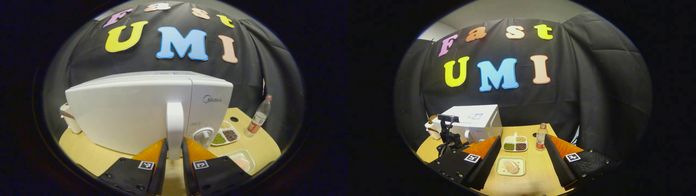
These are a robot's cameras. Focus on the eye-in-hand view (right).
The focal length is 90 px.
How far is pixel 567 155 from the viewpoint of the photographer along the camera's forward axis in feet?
0.212

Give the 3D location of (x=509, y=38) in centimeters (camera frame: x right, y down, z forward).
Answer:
(-11.4, -63.7, 59.7)

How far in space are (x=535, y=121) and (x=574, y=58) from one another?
77.0 centimetres

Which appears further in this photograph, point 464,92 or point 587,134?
point 464,92

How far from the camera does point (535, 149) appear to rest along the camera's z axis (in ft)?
1.445

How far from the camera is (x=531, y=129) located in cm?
64.9

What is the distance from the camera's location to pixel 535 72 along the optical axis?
69.7cm

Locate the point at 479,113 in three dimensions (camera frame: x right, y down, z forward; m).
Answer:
(-0.240, 0.091, 0.449)

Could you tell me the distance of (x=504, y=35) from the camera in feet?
1.907

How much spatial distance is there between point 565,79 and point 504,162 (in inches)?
32.93

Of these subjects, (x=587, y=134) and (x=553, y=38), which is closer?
(x=587, y=134)

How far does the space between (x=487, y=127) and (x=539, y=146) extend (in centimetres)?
30.0

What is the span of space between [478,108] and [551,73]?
2.193 ft

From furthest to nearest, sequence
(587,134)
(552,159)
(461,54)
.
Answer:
(461,54)
(587,134)
(552,159)

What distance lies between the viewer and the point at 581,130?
55.4 cm

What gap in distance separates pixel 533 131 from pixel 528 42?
87.3cm

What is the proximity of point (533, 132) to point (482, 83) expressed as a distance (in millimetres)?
609

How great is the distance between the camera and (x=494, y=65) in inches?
25.57

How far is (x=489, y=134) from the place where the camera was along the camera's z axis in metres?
0.367

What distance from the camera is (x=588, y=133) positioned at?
48.5 cm

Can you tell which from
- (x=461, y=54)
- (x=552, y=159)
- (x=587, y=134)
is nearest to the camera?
(x=552, y=159)

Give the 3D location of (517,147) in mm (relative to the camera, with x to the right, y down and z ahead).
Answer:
(-26, 334, 456)

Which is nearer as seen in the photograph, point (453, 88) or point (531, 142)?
point (531, 142)
